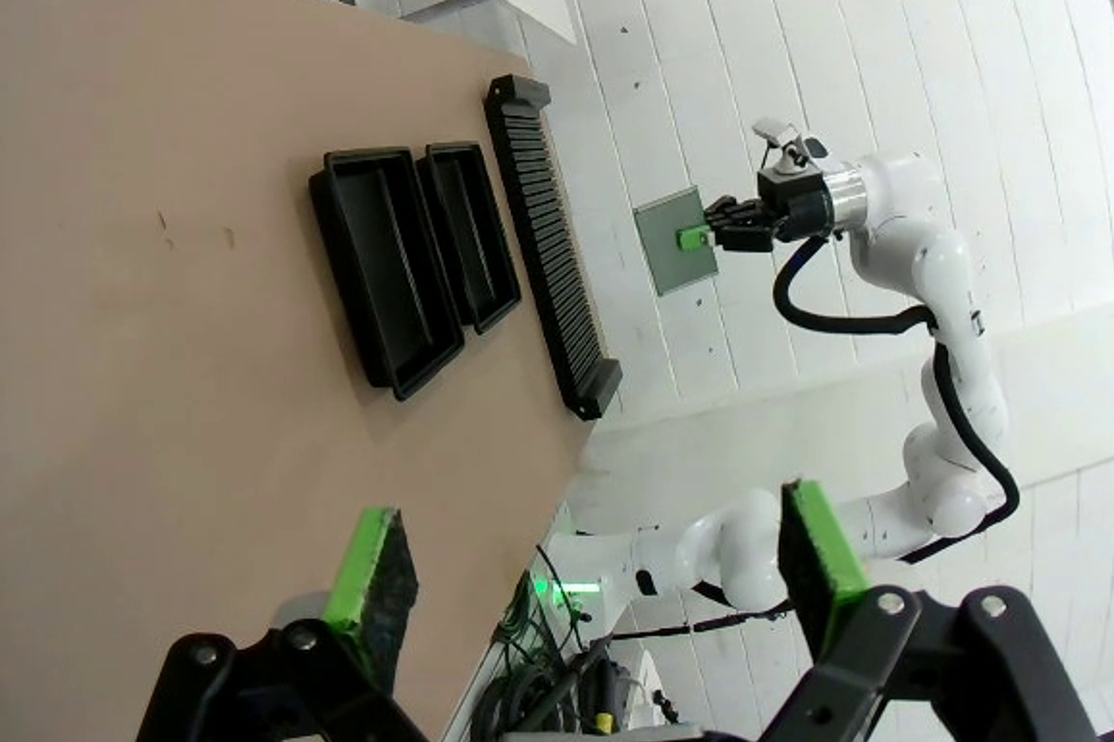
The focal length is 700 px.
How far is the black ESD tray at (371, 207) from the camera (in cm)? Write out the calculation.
Real size ≈ 19.0 cm
Edge pixels: (354, 150), (421, 385)
Size in pixels = sqrt((421 - 354)^2 + (385 - 150)^2) = 244 px
Depth = focal length * real size / size in pixels = 700 * 19.0 / 244 = 54.5 cm
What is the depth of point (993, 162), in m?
1.90
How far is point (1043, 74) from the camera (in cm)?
181.0
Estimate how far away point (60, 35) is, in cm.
25.8
